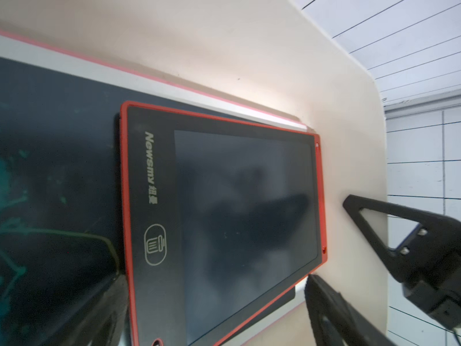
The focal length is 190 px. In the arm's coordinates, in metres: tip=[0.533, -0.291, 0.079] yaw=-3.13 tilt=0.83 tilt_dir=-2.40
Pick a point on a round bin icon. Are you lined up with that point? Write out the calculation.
Round bin icon: at (156, 244)
Going straight down, the gripper lands at: (181, 264)
Error right in the image ≈ -0.016 m
Error up in the image ≈ 0.014 m
Image right, in the arm's axes = (cos(yaw), sin(yaw)) = (cos(-3.13), sin(-3.13)) = (-1.000, -0.012)
Image up, in the arm's axes = (-sin(yaw), cos(yaw)) = (0.012, -1.000)
Move = error right × image right + error up × image up = -0.016 × (-1.000, -0.012) + 0.014 × (0.012, -1.000) = (0.016, -0.014) m
Target = tip + move = (0.533, -0.291) + (0.016, -0.014) = (0.549, -0.305) m
Length of the move = √(0.016² + (-0.014)²) = 0.021 m
Lined up (within 0.02 m)? 0.021 ≥ 0.02, so no
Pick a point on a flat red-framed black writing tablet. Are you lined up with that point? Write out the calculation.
Flat red-framed black writing tablet: at (225, 209)
Going straight down, the gripper lands at: (181, 264)
Error right in the image ≈ 0.035 m
Error up in the image ≈ 0.029 m
Image right, in the arm's axes = (cos(yaw), sin(yaw)) = (cos(-3.13), sin(-3.13)) = (-1.000, -0.012)
Image up, in the arm's axes = (-sin(yaw), cos(yaw)) = (0.012, -1.000)
Move = error right × image right + error up × image up = 0.035 × (-1.000, -0.012) + 0.029 × (0.012, -1.000) = (-0.035, -0.029) m
Target = tip + move = (0.533, -0.291) + (-0.035, -0.029) = (0.498, -0.320) m
Length of the move = √((-0.035)² + (-0.029)²) = 0.045 m
Lined up (within 0.02 m)? 0.045 ≥ 0.02, so no
